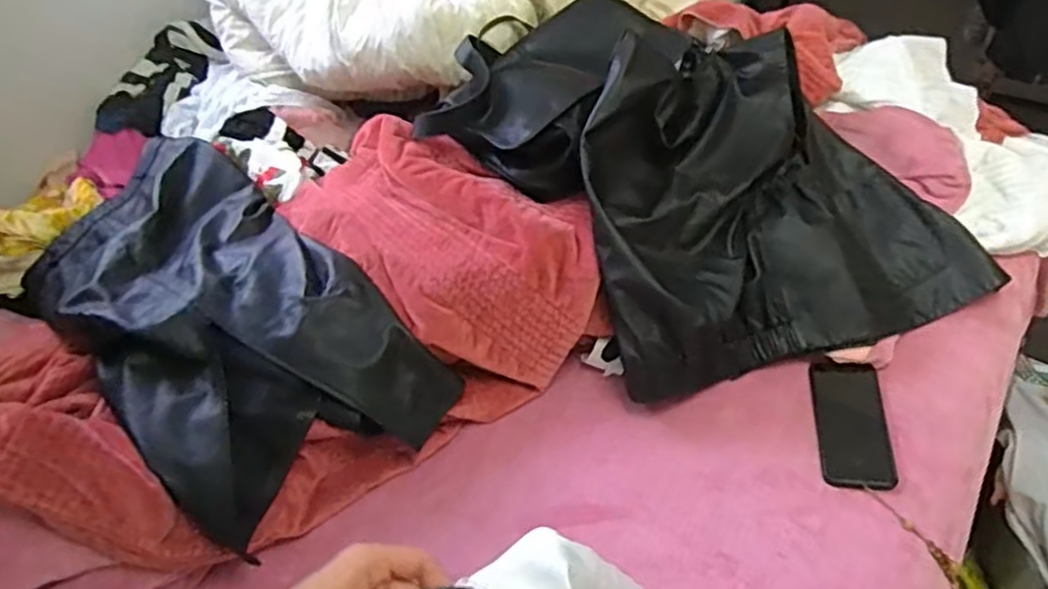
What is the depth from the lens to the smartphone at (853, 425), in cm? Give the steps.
Edges: (842, 363), (860, 489)
Real size across the line of sight ≈ 15.0 cm
Size in pixels = √((860 - 842)² + (489 - 363)²) = 127 px
Focal length ≈ 720 px
Depth = focal length · real size / size in pixels = 720 · 15.0 / 127 = 85.0 cm
